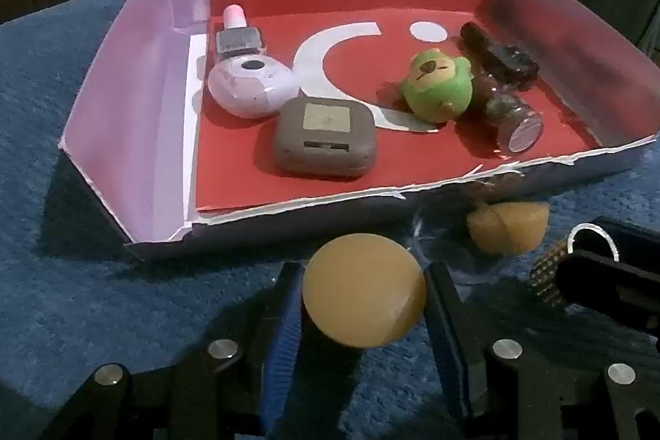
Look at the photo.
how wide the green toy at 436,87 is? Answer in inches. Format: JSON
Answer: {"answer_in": 1.6}
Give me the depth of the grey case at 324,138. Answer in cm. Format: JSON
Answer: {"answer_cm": 17.5}
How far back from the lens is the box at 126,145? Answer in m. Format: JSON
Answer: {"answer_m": 0.146}
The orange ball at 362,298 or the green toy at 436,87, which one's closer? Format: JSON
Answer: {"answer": "orange ball"}
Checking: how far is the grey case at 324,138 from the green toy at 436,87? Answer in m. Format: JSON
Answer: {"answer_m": 0.073}
